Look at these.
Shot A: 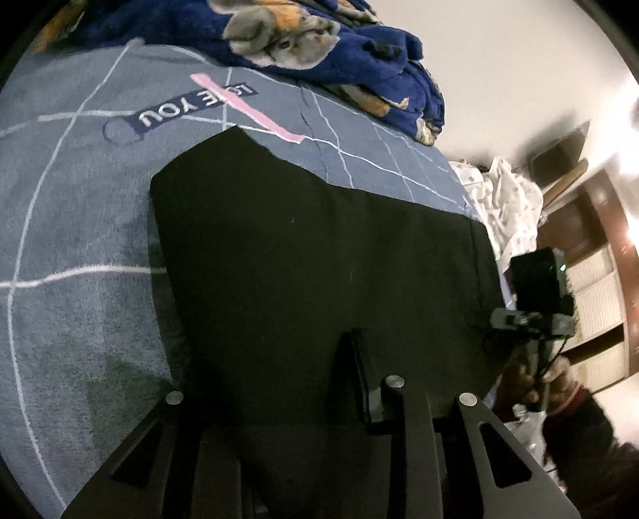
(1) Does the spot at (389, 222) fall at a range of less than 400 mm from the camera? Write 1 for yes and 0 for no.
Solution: 1
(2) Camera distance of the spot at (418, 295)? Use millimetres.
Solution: 165 mm
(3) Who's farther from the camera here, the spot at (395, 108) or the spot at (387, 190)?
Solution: The spot at (395, 108)
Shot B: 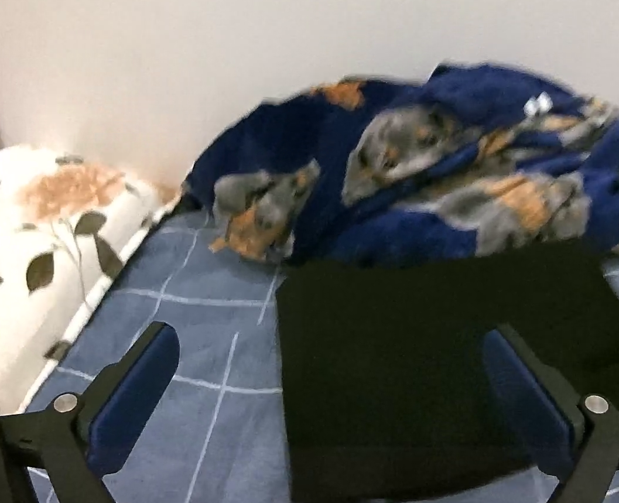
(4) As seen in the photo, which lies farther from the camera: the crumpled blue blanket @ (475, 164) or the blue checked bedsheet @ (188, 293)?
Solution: The blue checked bedsheet
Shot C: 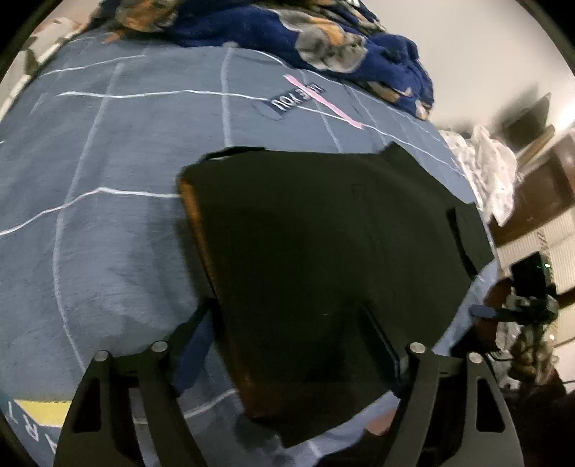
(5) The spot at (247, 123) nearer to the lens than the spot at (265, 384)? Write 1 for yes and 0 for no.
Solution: 0
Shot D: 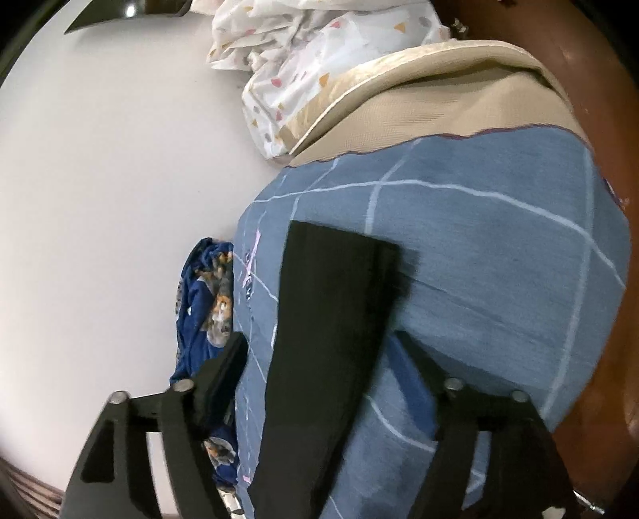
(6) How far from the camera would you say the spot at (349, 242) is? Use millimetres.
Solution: 136 mm
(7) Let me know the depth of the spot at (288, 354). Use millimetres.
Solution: 184 mm
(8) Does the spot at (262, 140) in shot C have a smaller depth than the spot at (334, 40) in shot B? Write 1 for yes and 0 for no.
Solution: 1
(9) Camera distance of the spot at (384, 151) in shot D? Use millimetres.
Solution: 171 mm
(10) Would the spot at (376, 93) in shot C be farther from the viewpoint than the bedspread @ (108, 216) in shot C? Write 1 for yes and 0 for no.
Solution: 1
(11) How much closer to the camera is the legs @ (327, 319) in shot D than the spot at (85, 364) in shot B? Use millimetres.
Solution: 156 mm
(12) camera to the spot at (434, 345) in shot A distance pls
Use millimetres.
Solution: 155 mm
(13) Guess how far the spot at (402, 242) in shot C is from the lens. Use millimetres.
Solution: 174 mm
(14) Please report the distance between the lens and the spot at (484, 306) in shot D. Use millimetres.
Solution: 77 mm
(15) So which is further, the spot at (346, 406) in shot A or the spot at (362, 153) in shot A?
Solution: The spot at (362, 153) in shot A
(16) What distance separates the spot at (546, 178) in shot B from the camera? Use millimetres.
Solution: 328 mm
